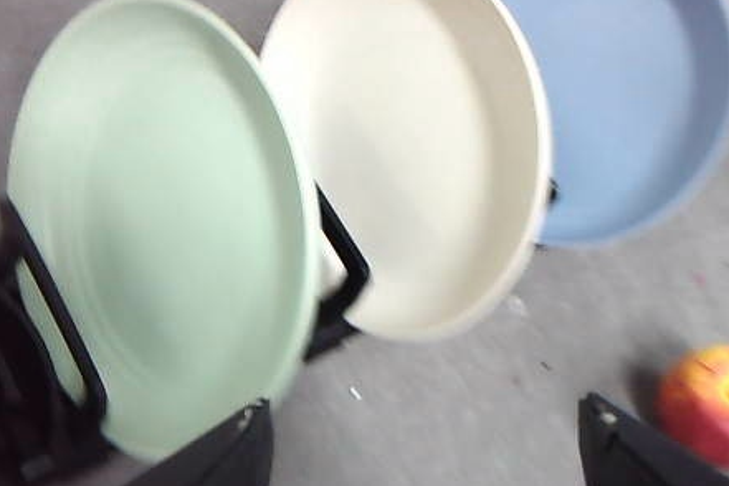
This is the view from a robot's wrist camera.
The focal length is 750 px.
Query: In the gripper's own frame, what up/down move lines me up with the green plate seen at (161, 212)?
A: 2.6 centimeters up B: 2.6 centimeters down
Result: B
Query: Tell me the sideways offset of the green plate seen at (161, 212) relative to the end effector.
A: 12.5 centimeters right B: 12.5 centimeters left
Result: B
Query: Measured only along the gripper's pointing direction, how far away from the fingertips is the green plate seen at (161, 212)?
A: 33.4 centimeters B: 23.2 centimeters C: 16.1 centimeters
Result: B
